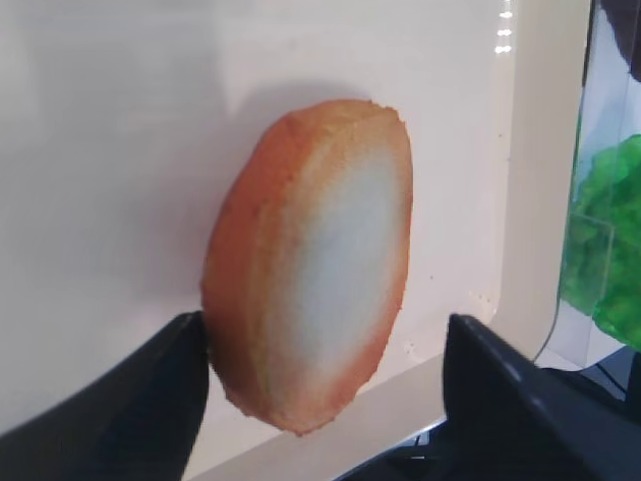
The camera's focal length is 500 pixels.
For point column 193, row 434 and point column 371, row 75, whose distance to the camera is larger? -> Point column 371, row 75.
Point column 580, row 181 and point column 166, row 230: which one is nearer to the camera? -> Point column 166, row 230.
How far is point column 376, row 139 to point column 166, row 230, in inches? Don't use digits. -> Three inches.
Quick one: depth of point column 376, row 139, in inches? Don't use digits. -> Five inches.
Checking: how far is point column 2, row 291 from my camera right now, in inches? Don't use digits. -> Five inches.
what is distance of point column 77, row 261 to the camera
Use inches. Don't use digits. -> Six inches.
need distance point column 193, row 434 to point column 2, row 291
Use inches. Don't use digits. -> Three inches.
